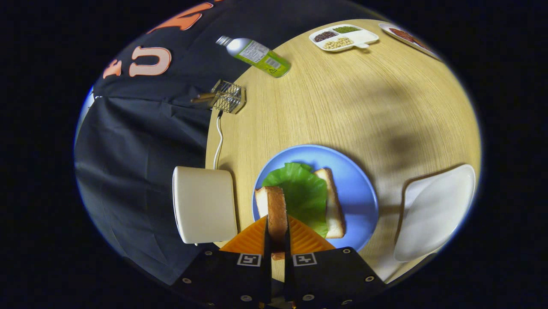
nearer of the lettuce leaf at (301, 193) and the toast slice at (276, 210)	toast slice
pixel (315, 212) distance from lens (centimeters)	16
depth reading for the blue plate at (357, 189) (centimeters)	14
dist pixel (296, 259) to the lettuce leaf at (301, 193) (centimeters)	12
